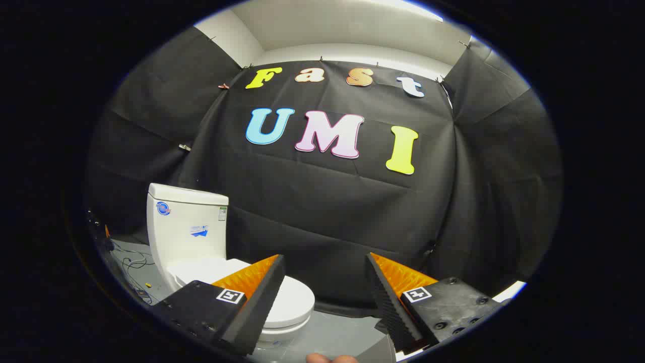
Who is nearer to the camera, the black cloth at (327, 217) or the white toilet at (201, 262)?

Pretty sure it's the white toilet.

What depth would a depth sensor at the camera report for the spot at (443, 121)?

Roughly 84.3 cm from the viewpoint.

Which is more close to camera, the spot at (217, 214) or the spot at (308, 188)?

The spot at (217, 214) sits closer.

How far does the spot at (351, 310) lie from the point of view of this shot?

63.7 cm, roughly.

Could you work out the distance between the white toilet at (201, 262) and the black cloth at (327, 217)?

My estimate is 62.3 cm.

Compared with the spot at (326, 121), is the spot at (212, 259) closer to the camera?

yes

